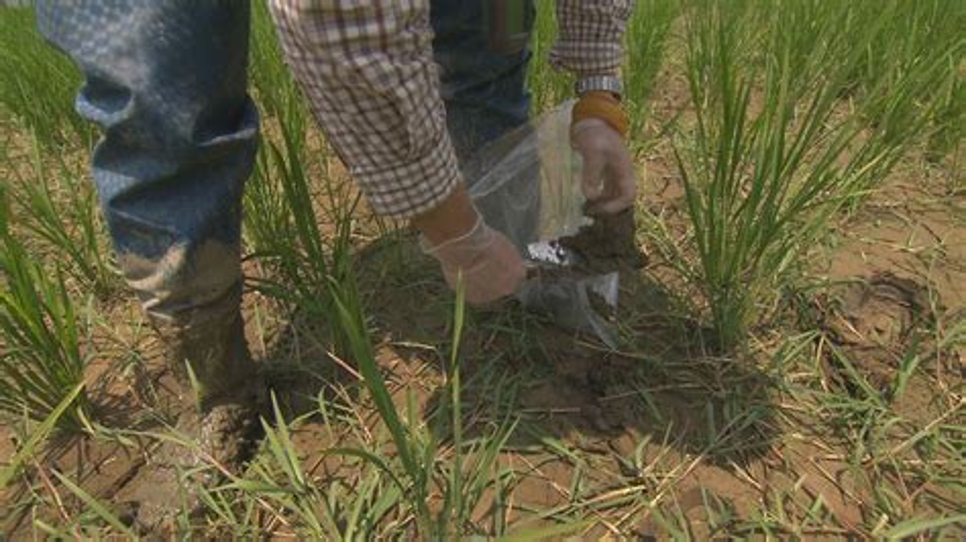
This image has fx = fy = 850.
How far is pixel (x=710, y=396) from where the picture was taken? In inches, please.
It's about 34.8 inches away.
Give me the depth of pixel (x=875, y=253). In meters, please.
I'd estimate 1.076 meters.
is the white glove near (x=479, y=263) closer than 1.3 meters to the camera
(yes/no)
Yes.
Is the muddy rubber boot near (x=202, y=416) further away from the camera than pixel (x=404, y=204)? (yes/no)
Yes.
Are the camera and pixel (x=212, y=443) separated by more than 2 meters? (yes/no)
No.
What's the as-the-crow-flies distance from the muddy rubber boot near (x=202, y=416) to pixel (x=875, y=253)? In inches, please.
Close to 32.6 inches.
